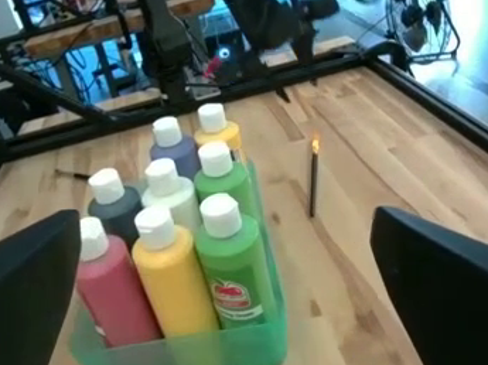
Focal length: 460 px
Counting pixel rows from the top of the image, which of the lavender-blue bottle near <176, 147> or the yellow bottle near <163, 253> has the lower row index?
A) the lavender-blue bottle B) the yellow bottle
A)
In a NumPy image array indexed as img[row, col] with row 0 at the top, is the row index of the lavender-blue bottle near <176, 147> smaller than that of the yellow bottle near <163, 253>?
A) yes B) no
A)
